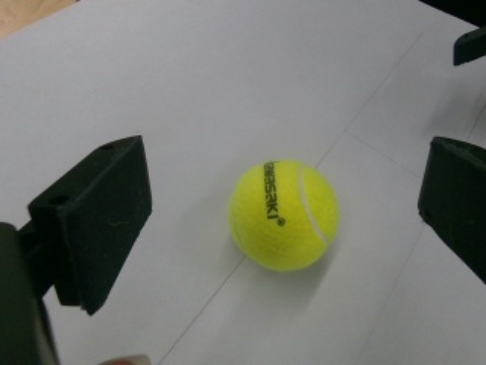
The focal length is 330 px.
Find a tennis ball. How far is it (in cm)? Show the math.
Pixel: (283, 206)
Edges: (284, 161), (284, 271)
Size in the image = 271 - 161 = 110 px
Real size: about 6.2 cm
Distance from the camera = focal length * real size / size in the image = 330 * 6.2 / 110 = 18.6 cm
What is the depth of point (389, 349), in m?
0.201
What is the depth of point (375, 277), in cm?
22.4
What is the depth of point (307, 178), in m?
0.183
